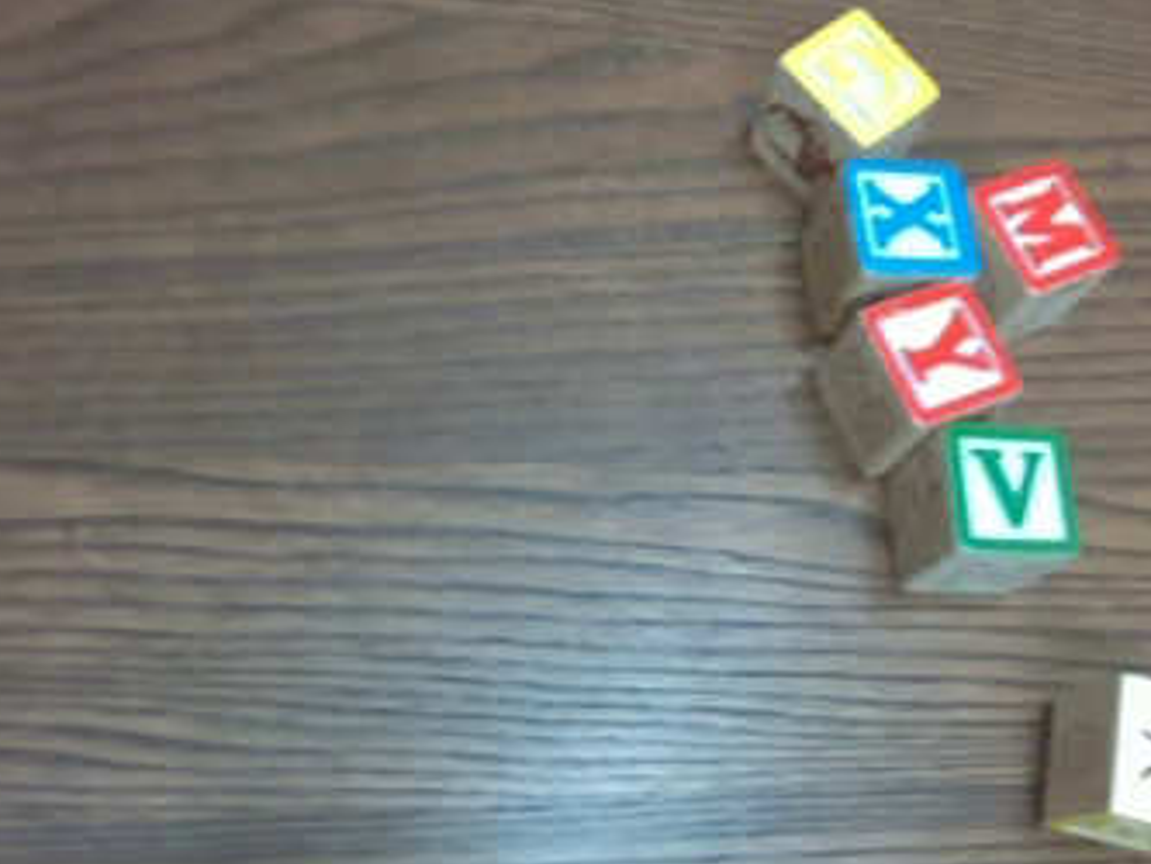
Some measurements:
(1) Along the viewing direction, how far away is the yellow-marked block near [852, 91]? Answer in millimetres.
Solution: 261 millimetres
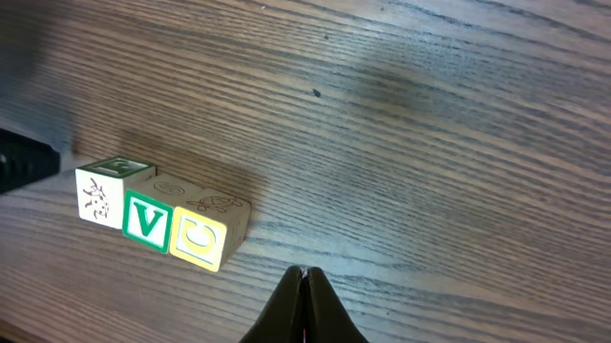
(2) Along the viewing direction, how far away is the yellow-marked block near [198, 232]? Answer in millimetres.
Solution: 158 millimetres
